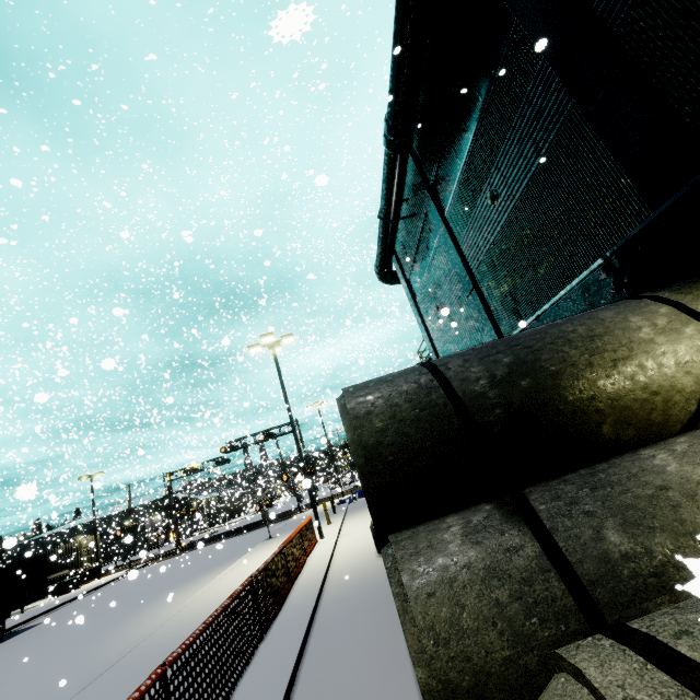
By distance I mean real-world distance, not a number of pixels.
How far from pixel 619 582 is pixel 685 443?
1788 millimetres

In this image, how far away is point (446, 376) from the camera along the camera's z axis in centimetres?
421

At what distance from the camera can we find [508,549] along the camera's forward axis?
9.27 feet

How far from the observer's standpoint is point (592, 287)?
823cm

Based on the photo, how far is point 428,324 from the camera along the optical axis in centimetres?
2134

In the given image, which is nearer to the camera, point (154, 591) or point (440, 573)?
point (440, 573)

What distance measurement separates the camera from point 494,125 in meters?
9.87

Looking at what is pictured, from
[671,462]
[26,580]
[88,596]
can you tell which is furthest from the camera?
[88,596]

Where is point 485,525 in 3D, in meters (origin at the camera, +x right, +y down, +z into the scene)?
(1.20, 1.56, 3.11)

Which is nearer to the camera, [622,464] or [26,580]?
[622,464]

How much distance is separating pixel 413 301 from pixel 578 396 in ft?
61.5

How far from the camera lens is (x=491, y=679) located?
2.30 meters

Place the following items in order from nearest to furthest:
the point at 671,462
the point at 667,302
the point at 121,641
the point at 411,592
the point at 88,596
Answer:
the point at 411,592 < the point at 671,462 < the point at 667,302 < the point at 121,641 < the point at 88,596

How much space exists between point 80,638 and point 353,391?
1712 cm

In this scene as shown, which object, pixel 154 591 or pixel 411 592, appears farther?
pixel 154 591

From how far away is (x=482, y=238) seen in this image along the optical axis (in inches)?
484

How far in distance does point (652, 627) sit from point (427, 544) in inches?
79.8

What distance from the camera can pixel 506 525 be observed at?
304 centimetres

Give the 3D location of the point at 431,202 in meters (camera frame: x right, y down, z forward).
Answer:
(3.51, -6.33, 15.07)

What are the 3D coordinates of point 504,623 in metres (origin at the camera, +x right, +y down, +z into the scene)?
(1.09, 1.92, 2.46)

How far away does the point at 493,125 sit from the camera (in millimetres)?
9914

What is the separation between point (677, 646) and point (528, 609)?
1647 mm

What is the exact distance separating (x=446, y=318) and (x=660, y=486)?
1547cm
